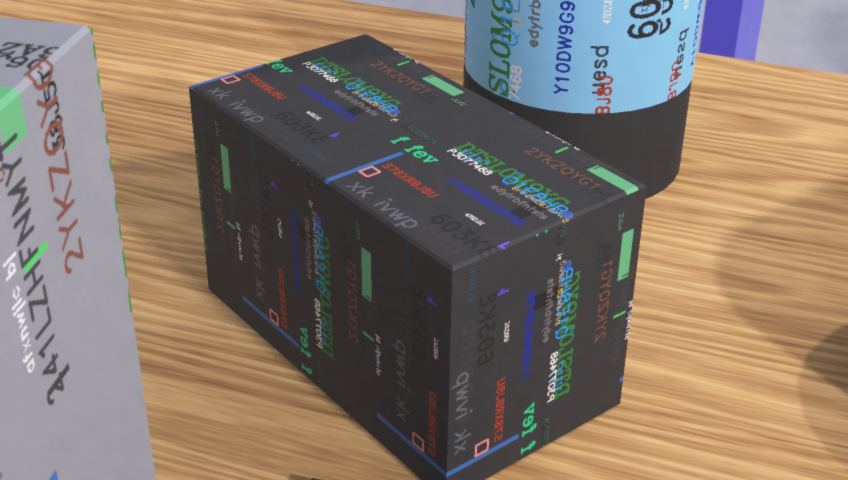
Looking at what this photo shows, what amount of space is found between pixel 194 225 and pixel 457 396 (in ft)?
0.56

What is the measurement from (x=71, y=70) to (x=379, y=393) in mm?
179

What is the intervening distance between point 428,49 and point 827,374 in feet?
0.89

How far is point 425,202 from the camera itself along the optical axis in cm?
32.2

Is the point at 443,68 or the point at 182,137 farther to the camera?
the point at 443,68

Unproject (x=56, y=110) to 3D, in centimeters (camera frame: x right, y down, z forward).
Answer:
(-5.4, -1.9, 18.3)

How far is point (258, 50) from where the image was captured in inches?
23.10

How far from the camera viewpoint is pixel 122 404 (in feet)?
0.72

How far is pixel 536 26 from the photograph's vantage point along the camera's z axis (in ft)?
1.42

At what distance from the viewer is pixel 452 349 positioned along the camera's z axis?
310 mm

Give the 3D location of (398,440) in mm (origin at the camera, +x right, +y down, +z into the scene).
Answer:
(-7, 56, 347)

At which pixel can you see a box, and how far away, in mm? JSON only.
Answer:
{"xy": [418, 252], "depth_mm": 306}

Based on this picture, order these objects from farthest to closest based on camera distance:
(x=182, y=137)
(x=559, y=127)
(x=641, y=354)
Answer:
(x=182, y=137) > (x=559, y=127) > (x=641, y=354)

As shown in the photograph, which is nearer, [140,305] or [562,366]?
[562,366]

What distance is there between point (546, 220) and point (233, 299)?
13.2 centimetres

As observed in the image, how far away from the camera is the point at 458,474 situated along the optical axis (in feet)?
1.10

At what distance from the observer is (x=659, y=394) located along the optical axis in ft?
1.24

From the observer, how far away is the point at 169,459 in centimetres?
35.0
